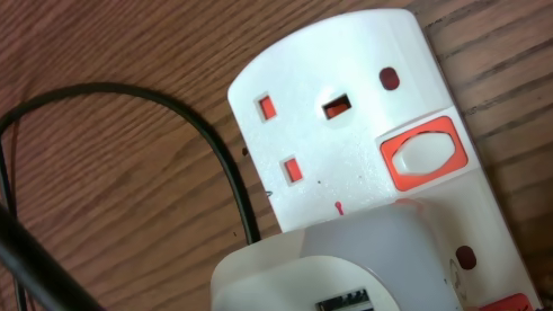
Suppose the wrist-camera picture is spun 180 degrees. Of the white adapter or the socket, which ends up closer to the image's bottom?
the socket
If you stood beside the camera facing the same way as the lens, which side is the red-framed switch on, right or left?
right
